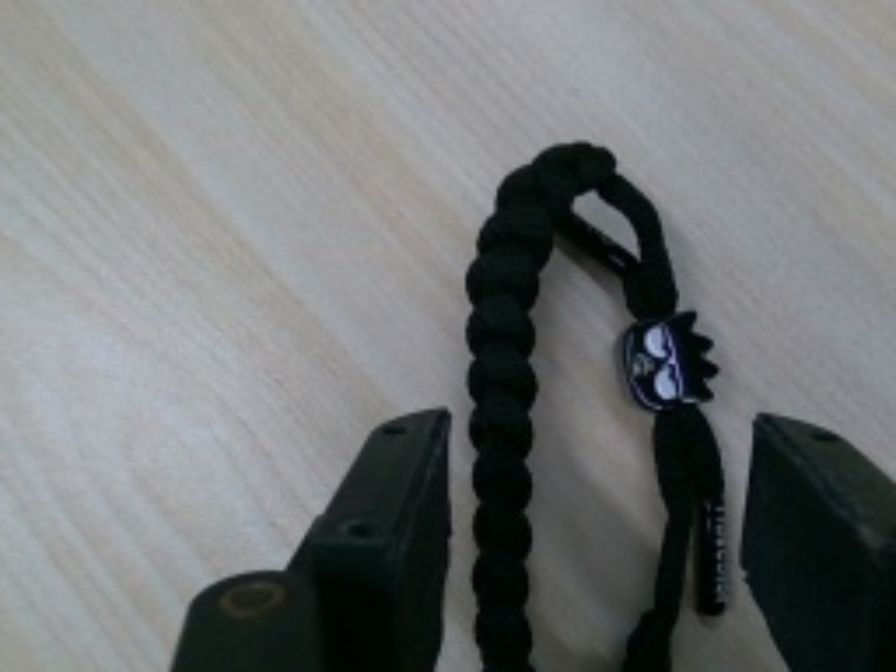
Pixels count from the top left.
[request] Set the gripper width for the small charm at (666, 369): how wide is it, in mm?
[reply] 13 mm
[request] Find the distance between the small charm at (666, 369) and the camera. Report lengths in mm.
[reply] 113 mm
